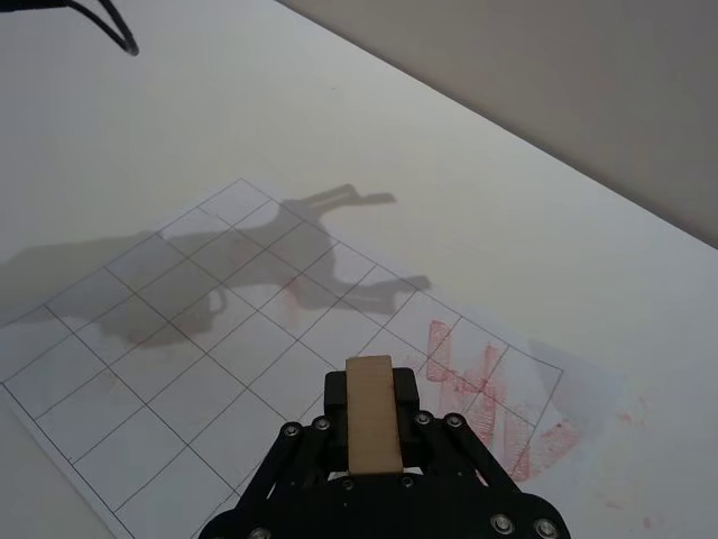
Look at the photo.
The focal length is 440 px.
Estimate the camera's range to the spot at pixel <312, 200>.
~33.4 cm
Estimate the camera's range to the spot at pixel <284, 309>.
~26.9 cm
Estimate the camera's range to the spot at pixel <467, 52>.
~41.4 cm
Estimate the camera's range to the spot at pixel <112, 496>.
~20.1 cm
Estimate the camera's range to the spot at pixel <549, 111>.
~38.1 cm
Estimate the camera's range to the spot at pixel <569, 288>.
~29.3 cm
